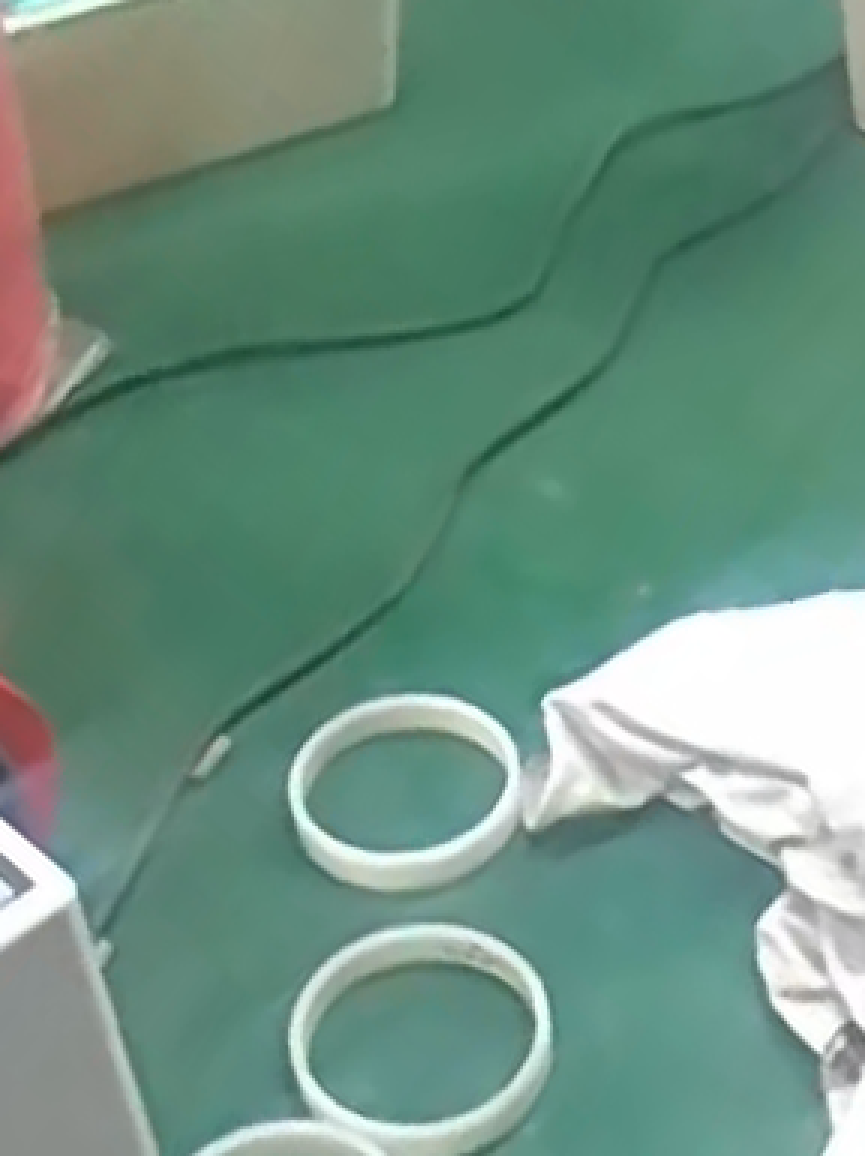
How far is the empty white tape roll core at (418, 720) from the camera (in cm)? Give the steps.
Endpoints: (285, 792), (522, 792)
Real size: about 8.6 cm
Size in the image = 522 - 285 = 237 px
Focal length: about 2080 px
Depth = focal length * real size / size in the image = 2080 * 8.6 / 237 = 75.5 cm
